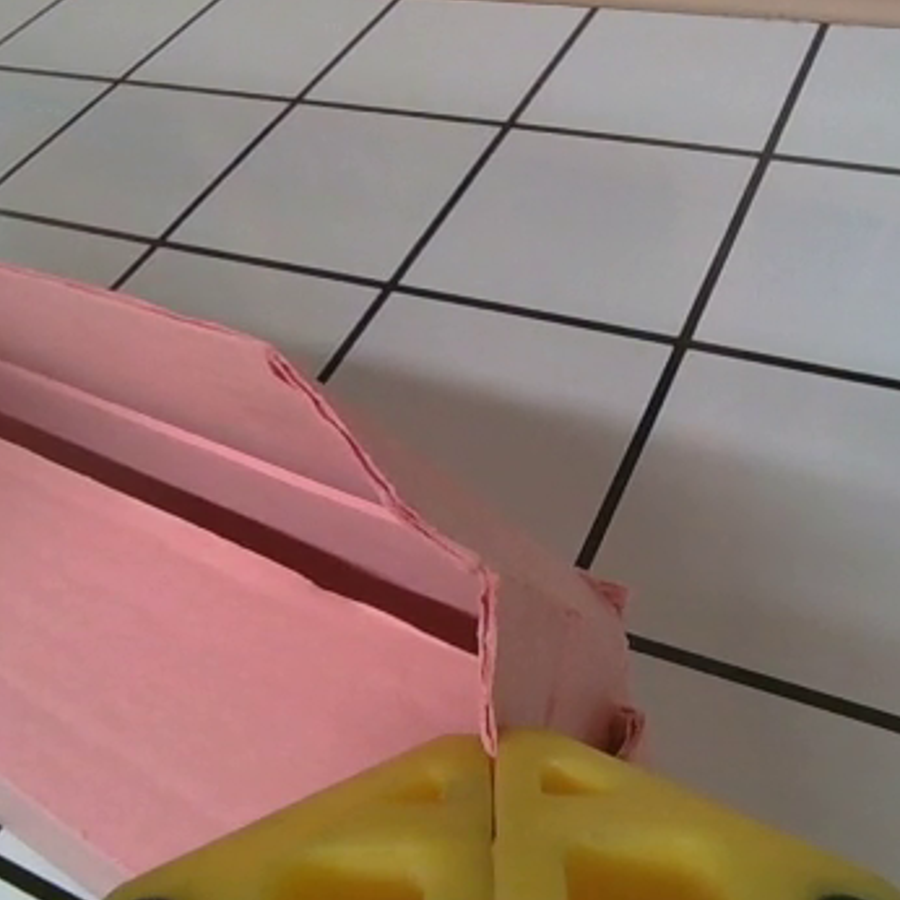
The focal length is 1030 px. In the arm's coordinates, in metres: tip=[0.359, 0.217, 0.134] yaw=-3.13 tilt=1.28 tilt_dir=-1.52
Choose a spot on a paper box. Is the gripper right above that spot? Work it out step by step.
Paper box: pixel (133, 599)
Where the gripper would land: below the picture
Gap right in the picture: about -0.052 m
Gap up in the picture: about 0.041 m
Picture right, in the arm's axes = (cos(yaw), sin(yaw)) = (cos(-3.13), sin(-3.13)) = (-1.000, -0.012)
Picture up, in the arm's axes = (-sin(yaw), cos(yaw)) = (0.012, -1.000)
Move = gap right * picture right + gap up * picture up = -0.052 * (-1.000, -0.012) + 0.041 * (0.012, -1.000) = (0.052, -0.040) m
Target = tip + move = (0.359, 0.217) + (0.052, -0.040) = (0.411, 0.177) m
Length of the move = sqrt(0.052^2 + (-0.040)^2) = 0.066 m
Lined up (within 0.02 m)? 0.066 >= 0.02, so no
